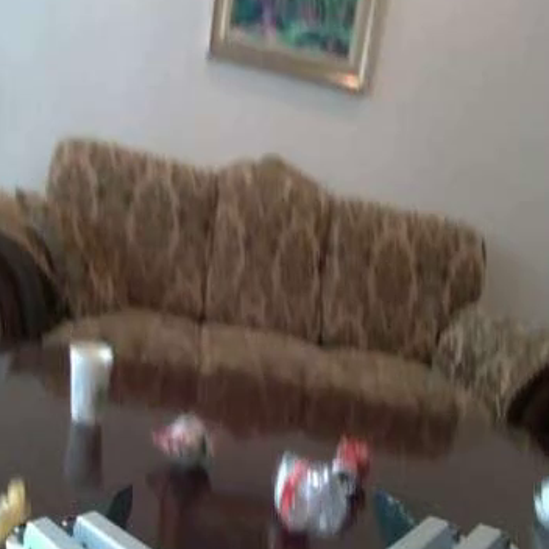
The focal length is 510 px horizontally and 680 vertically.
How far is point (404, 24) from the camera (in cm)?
256.3
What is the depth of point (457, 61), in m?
2.597
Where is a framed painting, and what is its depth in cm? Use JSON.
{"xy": [293, 13], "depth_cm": 252.5}
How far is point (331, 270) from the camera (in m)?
2.365
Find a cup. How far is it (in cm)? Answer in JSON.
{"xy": [86, 379], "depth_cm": 89.7}
